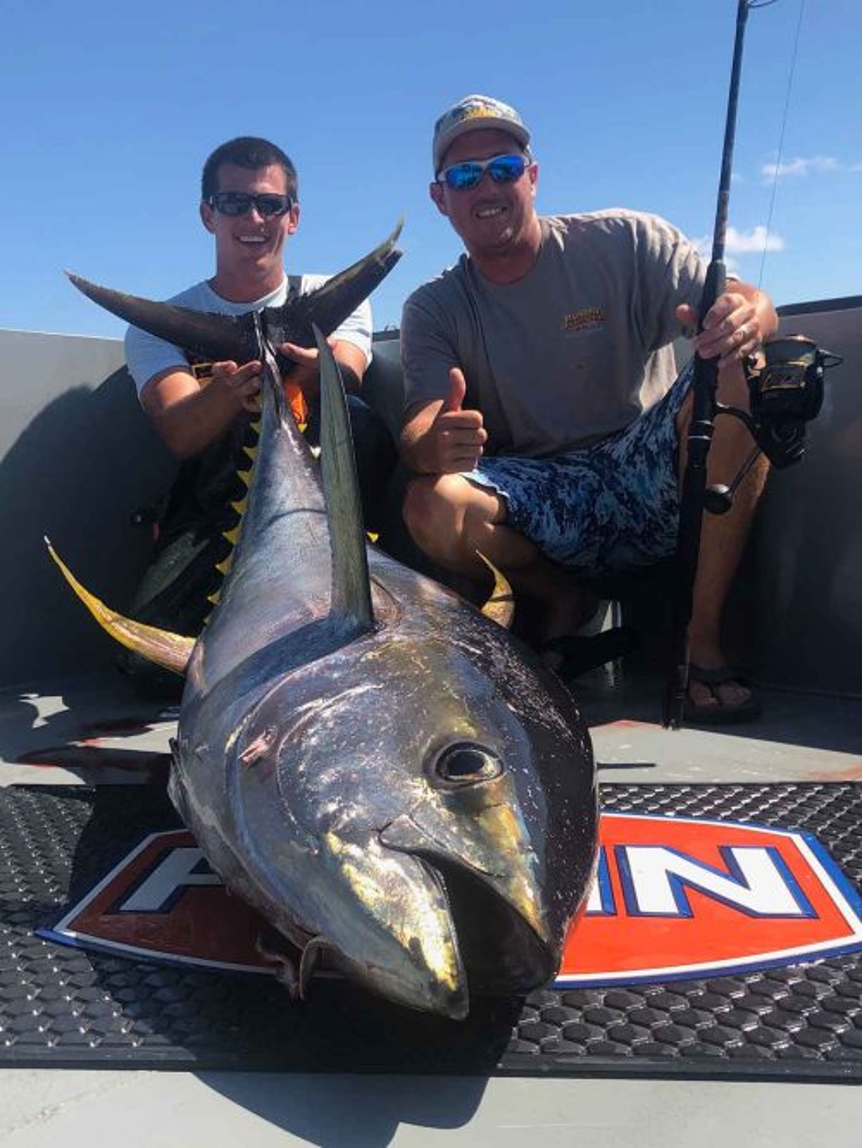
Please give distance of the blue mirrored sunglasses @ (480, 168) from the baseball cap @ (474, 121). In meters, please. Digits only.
0.07
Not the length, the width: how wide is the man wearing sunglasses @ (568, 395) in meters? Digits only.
0.60
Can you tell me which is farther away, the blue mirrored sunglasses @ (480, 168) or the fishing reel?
blue mirrored sunglasses
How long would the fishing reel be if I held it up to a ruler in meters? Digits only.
0.25
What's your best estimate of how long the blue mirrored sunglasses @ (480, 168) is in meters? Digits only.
0.14
